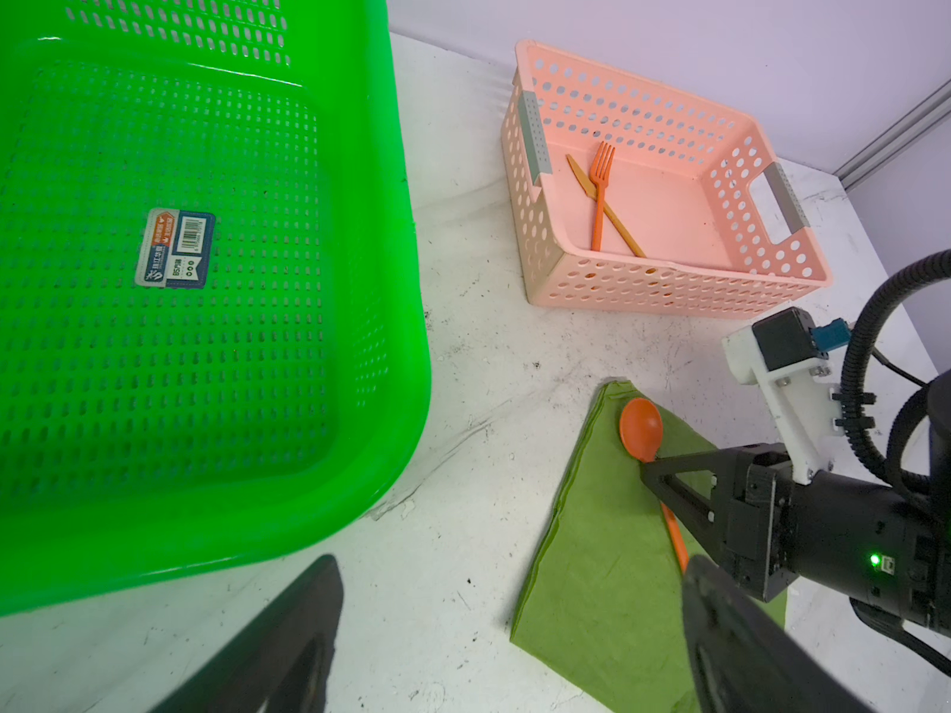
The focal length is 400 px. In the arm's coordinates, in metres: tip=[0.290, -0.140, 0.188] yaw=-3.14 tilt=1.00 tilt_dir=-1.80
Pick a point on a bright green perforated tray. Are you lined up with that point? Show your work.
Bright green perforated tray: at (183, 429)
Spot straight below the gripper: (410, 585)
Error right in the image: about -0.133 m
Error up in the image: about 0.071 m
Image right, in the arm's axes = (cos(yaw), sin(yaw)) = (cos(-3.14), sin(-3.14)) = (-1.000, -0.002)
Image up, in the arm's axes = (-sin(yaw), cos(yaw)) = (0.002, -1.000)
Move = error right * image right + error up * image up = -0.133 * (-1.000, -0.002) + 0.071 * (0.002, -1.000) = (0.133, -0.071) m
Goal = tip + move = (0.290, -0.140) + (0.133, -0.071) = (0.423, -0.211) m
Distance to move = sqrt(0.133^2 + (-0.071)^2) = 0.151 m
Lined up (within 0.02 m)? 0.151 >= 0.02, so no
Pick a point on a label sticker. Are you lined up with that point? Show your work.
Label sticker: at (179, 231)
Spot straight below the gripper: (410, 585)
Error right in the image: about -0.171 m
Error up in the image: about 0.188 m
Image right, in the arm's axes = (cos(yaw), sin(yaw)) = (cos(-3.14), sin(-3.14)) = (-1.000, -0.002)
Image up, in the arm's axes = (-sin(yaw), cos(yaw)) = (0.002, -1.000)
Move = error right * image right + error up * image up = -0.171 * (-1.000, -0.002) + 0.188 * (0.002, -1.000) = (0.171, -0.188) m
Goal = tip + move = (0.290, -0.140) + (0.171, -0.188) = (0.461, -0.328) m
Distance to move = sqrt(0.171^2 + (-0.188)^2) = 0.254 m
Lined up (within 0.02 m)? 0.254 >= 0.02, so no
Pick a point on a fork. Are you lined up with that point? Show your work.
Fork: at (604, 159)
Spot straight below the gripper: (410, 585)
Error right in the image: about 0.158 m
Error up in the image: about 0.380 m
Image right, in the arm's axes = (cos(yaw), sin(yaw)) = (cos(-3.14), sin(-3.14)) = (-1.000, -0.002)
Image up, in the arm's axes = (-sin(yaw), cos(yaw)) = (0.002, -1.000)
Move = error right * image right + error up * image up = 0.158 * (-1.000, -0.002) + 0.380 * (0.002, -1.000) = (-0.157, -0.380) m
Goal = tip + move = (0.290, -0.140) + (-0.157, -0.380) = (0.133, -0.520) m
Distance to move = sqrt((-0.157)^2 + (-0.380)^2) = 0.411 m
Lined up (within 0.02 m)? 0.411 >= 0.02, so no
